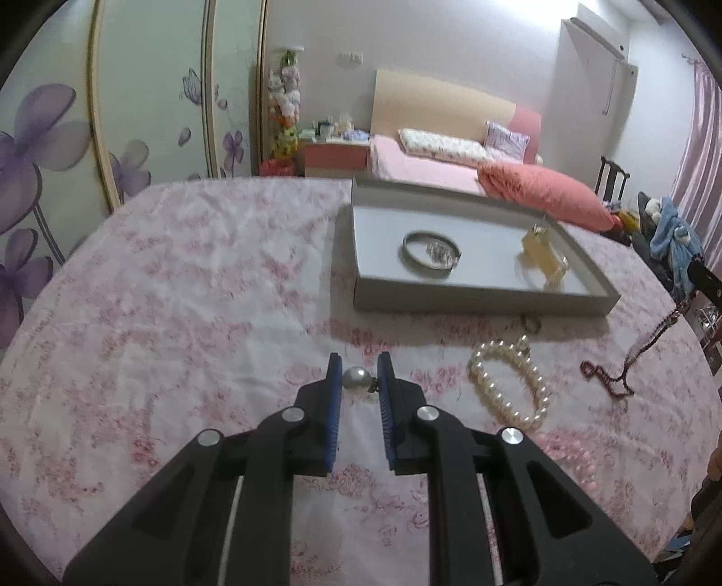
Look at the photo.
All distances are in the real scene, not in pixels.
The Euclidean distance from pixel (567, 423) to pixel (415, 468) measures 177 mm.
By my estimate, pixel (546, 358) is 198 mm from the camera.
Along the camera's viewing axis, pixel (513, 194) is 1094 mm out.
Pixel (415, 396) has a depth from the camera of 89 mm.
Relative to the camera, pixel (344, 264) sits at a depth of 259 mm.
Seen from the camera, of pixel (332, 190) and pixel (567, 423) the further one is pixel (332, 190).
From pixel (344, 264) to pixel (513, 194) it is 1194 mm.
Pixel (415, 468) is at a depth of 66 mm.
